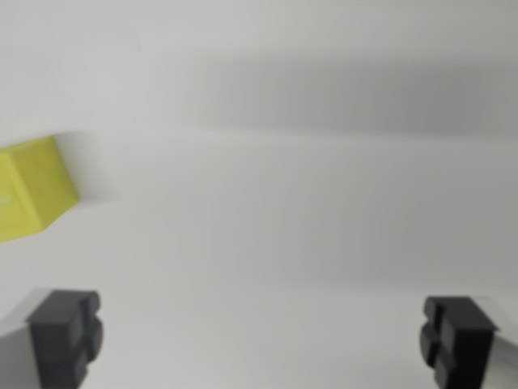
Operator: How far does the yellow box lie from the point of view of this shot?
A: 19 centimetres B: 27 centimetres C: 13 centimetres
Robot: B
